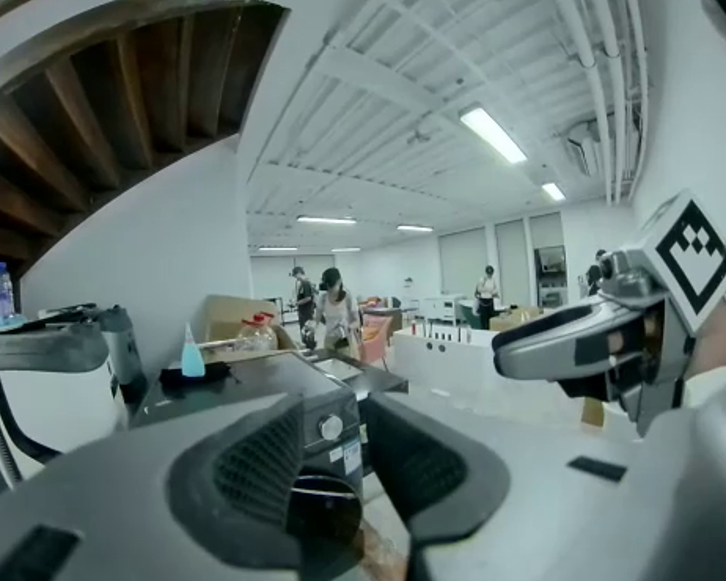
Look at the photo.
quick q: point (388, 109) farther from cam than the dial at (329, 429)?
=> yes
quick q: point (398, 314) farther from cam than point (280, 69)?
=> yes
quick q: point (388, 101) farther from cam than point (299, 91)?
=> yes
